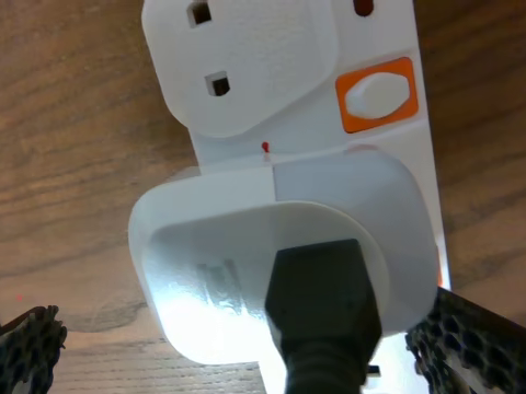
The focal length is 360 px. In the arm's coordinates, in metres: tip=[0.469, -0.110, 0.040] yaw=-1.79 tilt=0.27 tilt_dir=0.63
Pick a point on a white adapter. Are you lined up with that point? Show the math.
White adapter: at (235, 263)
Spot straight below the gripper: (219, 325)
Gap right in the image ≈ 0.006 m
Gap up in the image ≈ 0.024 m
Image right, in the arm's axes = (cos(yaw), sin(yaw)) = (cos(-1.79), sin(-1.79)) = (-0.217, -0.976)
Image up, in the arm's axes = (-sin(yaw), cos(yaw)) = (0.976, -0.217)
Move = gap right × image right + gap up × image up = 0.006 × (-0.217, -0.976) + 0.024 × (0.976, -0.217) = (0.022, -0.011) m
New position = tip + move = (0.469, -0.110) + (0.022, -0.011) = (0.491, -0.121) m
Distance to move = √(0.022² + (-0.011)²) = 0.025 m
Lined up (within 0.02 m)? 0.025 ≥ 0.02, so no
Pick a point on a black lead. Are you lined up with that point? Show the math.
Black lead: at (317, 301)
Spot straight below the gripper: (219, 325)
Gap right in the image ≈ 0.022 m
Gap up in the image ≈ 0.029 m
Image right, in the arm's axes = (cos(yaw), sin(yaw)) = (cos(-1.79), sin(-1.79)) = (-0.217, -0.976)
Image up, in the arm's axes = (-sin(yaw), cos(yaw)) = (0.976, -0.217)
Move = gap right × image right + gap up × image up = 0.022 × (-0.217, -0.976) + 0.029 × (0.976, -0.217) = (0.024, -0.028) m
New position = tip + move = (0.469, -0.110) + (0.024, -0.028) = (0.493, -0.138) m
Distance to move = √(0.024² + (-0.028)²) = 0.037 m
Lined up (within 0.02 m)? 0.037 ≥ 0.02, so no
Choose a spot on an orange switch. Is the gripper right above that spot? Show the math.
Orange switch: at (377, 93)
Spot straight below the gripper: (219, 325)
Gap right in the image ≈ 0.038 m
Gap up in the image ≈ 0.060 m
Image right, in the arm's axes = (cos(yaw), sin(yaw)) = (cos(-1.79), sin(-1.79)) = (-0.217, -0.976)
Image up, in the arm's axes = (-sin(yaw), cos(yaw)) = (0.976, -0.217)
Move = gap right × image right + gap up × image up = 0.038 × (-0.217, -0.976) + 0.060 × (0.976, -0.217) = (0.050, -0.050) m
New position = tip + move = (0.469, -0.110) + (0.050, -0.050) = (0.519, -0.160) m
Distance to move = √(0.050² + (-0.050)²) = 0.071 m
Lined up (within 0.02 m)? 0.071 ≥ 0.02, so no
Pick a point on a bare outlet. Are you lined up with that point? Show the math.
Bare outlet: at (235, 66)
Spot straight below the gripper: (219, 325)
Gap right in the image ≈ 0.001 m
Gap up in the image ≈ 0.067 m
Image right, in the arm's axes = (cos(yaw), sin(yaw)) = (cos(-1.79), sin(-1.79)) = (-0.217, -0.976)
Image up, in the arm's axes = (-sin(yaw), cos(yaw)) = (0.976, -0.217)
Move = gap right × image right + gap up × image up = 0.001 × (-0.217, -0.976) + 0.067 × (0.976, -0.217) = (0.065, -0.016) m
New position = tip + move = (0.469, -0.110) + (0.065, -0.016) = (0.534, -0.126) m
Distance to move = √(0.065² + (-0.016)²) = 0.067 m
Lined up (within 0.02 m)? 0.067 ≥ 0.02, so no
